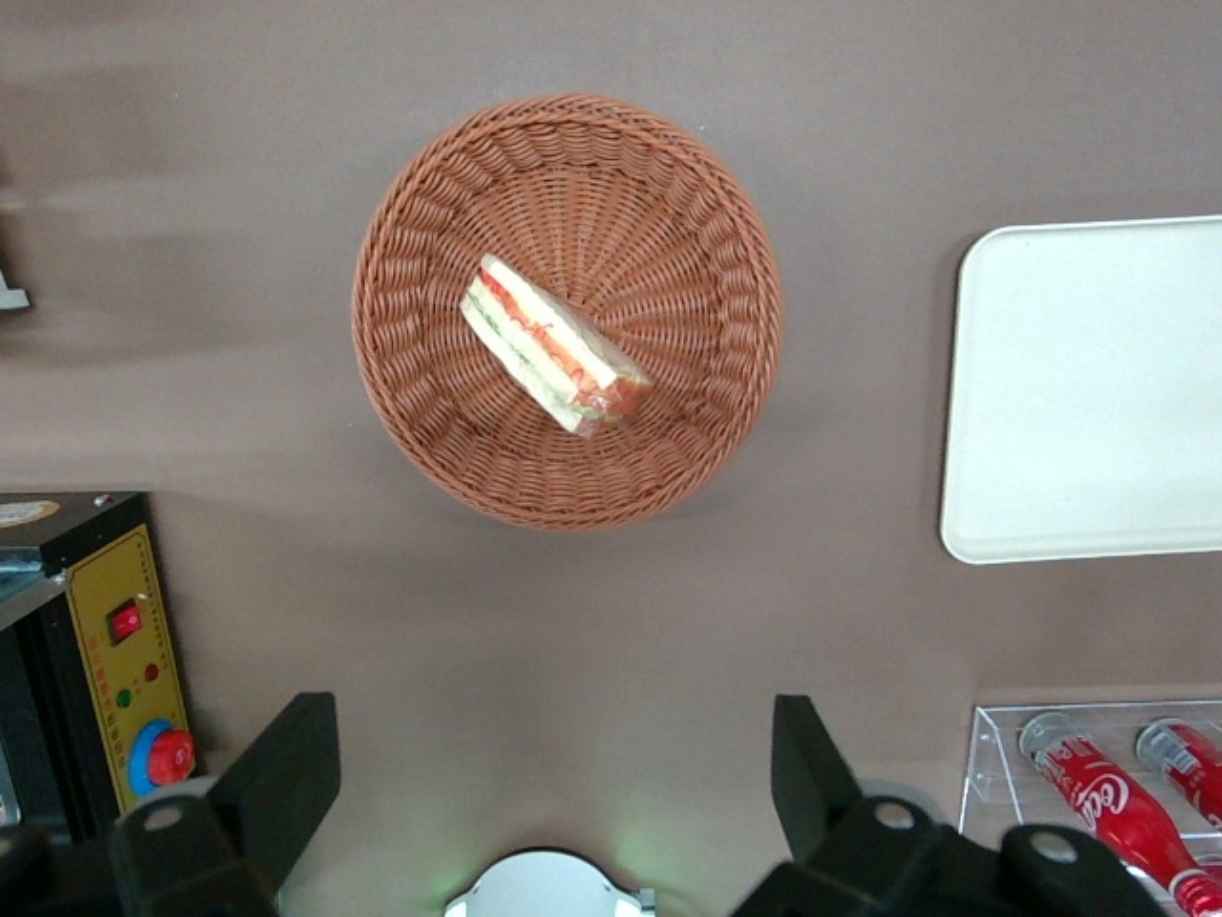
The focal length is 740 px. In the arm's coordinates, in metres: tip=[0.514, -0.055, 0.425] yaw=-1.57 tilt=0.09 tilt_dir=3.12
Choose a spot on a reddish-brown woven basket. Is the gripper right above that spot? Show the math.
Reddish-brown woven basket: at (583, 190)
Going straight down, the gripper lands at: (593, 431)
Error right in the image ≈ -0.008 m
Error up in the image ≈ 0.149 m
Image right, in the arm's axes = (cos(yaw), sin(yaw)) = (cos(-1.57), sin(-1.57)) = (0.001, -1.000)
Image up, in the arm's axes = (-sin(yaw), cos(yaw)) = (1.000, 0.001)
Move = error right * image right + error up * image up = -0.008 * (0.001, -1.000) + 0.149 * (1.000, 0.001) = (0.149, 0.008) m
Target = tip + move = (0.514, -0.055) + (0.149, 0.008) = (0.663, -0.047) m
Distance to move = sqrt(0.149^2 + 0.008^2) = 0.149 m
Lined up (within 0.02 m)? 0.149 >= 0.02, so no
